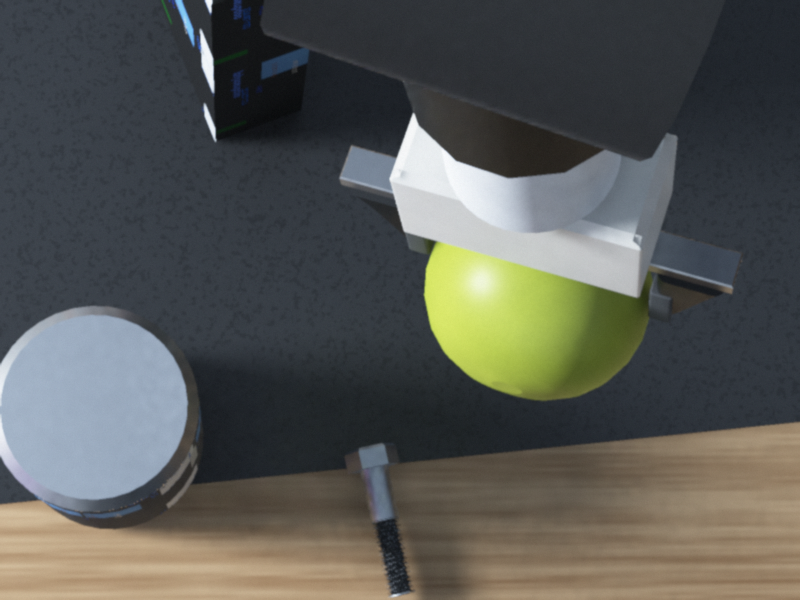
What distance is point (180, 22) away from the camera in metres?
0.769

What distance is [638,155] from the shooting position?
1.324ft

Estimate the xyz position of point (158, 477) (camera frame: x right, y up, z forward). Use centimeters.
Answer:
(-8.6, -6.3, 68.1)

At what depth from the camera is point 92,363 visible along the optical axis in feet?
2.249

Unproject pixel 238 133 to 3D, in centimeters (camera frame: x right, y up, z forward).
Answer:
(-6.9, 7.1, 81.8)

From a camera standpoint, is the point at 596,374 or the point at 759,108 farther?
the point at 759,108

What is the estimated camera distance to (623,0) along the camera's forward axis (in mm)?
370

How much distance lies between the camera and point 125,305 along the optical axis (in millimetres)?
801

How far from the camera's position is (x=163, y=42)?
32.38 inches

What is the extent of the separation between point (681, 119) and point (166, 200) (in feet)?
0.739

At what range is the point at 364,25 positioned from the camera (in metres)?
0.385

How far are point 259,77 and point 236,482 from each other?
0.552 feet

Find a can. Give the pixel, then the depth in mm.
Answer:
(100,417), 682 mm

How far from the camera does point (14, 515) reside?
0.783 metres

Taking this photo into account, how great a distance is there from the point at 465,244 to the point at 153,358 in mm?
170

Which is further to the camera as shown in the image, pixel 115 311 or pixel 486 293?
pixel 115 311

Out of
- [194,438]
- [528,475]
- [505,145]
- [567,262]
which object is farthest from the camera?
[528,475]

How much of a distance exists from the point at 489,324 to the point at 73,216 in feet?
0.898
